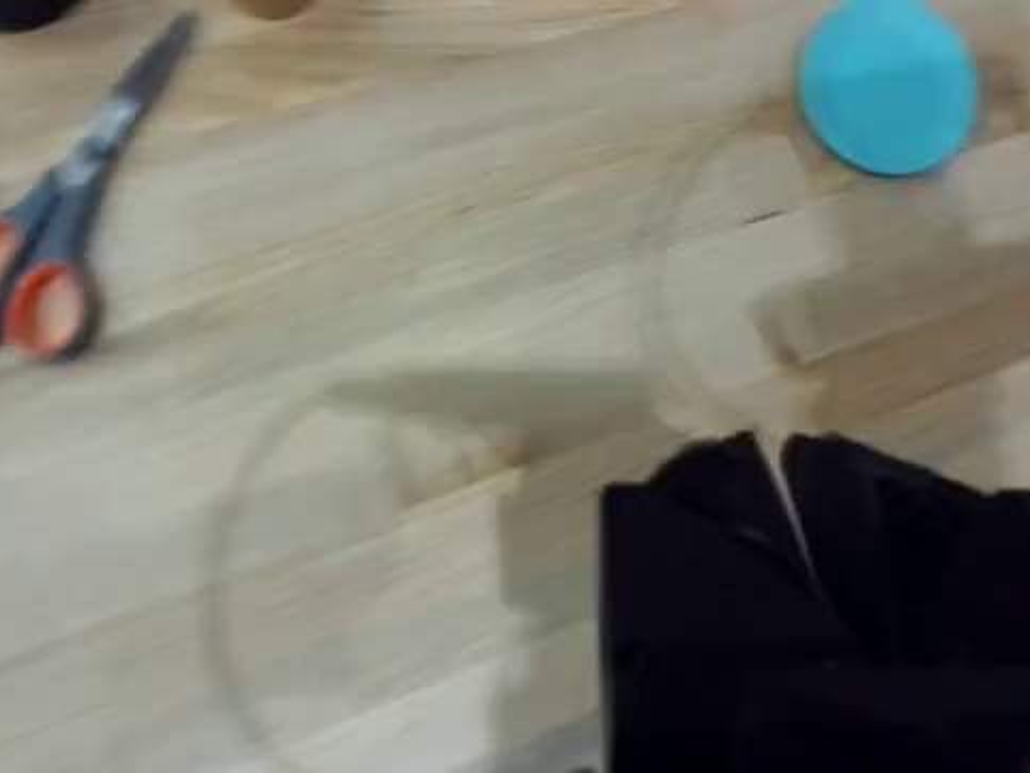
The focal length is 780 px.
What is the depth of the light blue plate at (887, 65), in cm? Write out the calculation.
Real size ~ 11.6 cm
Opposite edges: (799, 88), (977, 88)
Apparent size = 977 - 799 = 178 px
Distance = focal length * real size / apparent size = 780 * 11.6 / 178 = 50.8 cm
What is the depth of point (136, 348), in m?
0.41
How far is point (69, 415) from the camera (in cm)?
40.1
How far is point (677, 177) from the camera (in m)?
0.46
